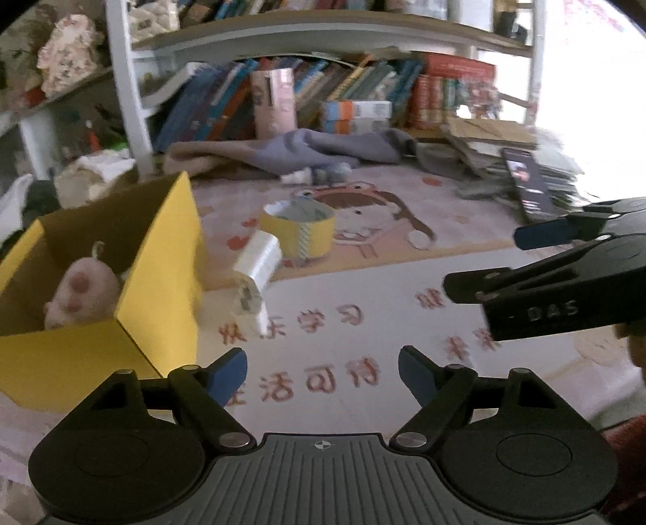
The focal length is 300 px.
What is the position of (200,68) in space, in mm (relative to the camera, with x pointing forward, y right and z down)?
(511, -277, -470)

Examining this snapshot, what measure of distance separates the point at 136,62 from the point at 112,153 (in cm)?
22.8

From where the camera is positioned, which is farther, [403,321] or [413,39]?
[413,39]

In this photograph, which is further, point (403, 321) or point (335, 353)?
point (403, 321)

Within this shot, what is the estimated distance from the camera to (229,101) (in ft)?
1.843

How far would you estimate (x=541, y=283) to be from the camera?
9.5 cm

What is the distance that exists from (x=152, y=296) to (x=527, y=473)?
8.38 inches

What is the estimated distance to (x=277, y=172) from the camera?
0.503 m

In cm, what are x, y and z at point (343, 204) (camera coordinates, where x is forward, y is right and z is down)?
(44.4, 2.8, -11.1)

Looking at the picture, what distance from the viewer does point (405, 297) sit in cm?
30.0

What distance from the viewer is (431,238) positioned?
37.7 centimetres

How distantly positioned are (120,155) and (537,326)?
81.5 cm

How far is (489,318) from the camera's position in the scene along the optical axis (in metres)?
0.104

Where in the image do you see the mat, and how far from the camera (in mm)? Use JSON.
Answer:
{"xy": [363, 323], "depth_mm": 277}

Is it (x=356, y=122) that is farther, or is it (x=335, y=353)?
(x=356, y=122)

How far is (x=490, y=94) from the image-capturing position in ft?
1.856

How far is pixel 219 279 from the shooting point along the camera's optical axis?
0.328 metres

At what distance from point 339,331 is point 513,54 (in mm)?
833
